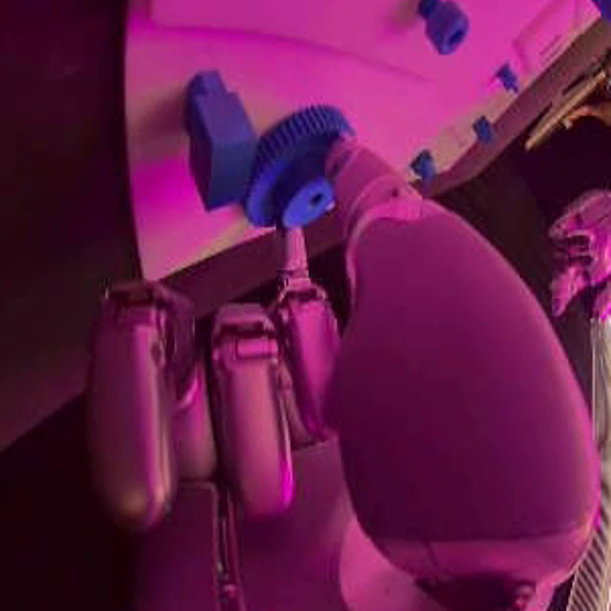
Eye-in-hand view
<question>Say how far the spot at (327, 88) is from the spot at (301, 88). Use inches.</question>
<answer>0.5 inches</answer>
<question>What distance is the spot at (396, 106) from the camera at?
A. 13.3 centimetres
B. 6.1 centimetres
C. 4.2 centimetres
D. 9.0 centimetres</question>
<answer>A</answer>
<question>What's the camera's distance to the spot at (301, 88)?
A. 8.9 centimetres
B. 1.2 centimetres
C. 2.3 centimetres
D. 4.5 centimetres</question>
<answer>A</answer>
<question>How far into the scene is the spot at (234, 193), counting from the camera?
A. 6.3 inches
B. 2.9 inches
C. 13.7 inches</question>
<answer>B</answer>
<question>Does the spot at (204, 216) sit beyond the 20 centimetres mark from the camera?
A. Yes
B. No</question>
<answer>B</answer>
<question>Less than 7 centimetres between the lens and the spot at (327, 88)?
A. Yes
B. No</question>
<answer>B</answer>
